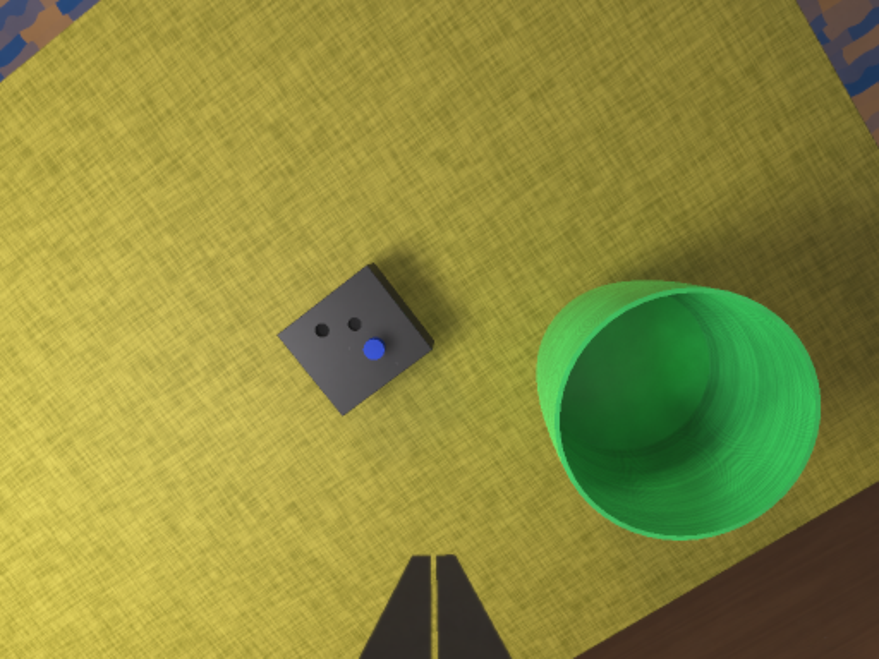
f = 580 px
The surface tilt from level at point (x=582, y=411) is 0°.
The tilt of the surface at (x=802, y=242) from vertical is 90°.
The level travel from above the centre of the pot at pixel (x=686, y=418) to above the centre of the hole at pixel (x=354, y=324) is 17.4 cm.
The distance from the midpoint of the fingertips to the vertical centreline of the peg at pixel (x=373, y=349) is 4.5 cm.
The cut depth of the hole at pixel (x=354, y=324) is 0.6 cm.
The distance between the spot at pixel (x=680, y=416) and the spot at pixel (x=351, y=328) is 22.2 cm.
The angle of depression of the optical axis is 81°.
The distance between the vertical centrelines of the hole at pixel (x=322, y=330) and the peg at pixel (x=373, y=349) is 3.4 cm.
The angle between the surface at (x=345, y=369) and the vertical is 90°.
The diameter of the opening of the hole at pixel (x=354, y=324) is 0.8 cm.
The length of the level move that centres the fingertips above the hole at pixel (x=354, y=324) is 5.8 cm.
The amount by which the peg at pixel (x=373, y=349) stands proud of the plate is 0.8 cm.
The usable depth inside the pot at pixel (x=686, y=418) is 10.2 cm.
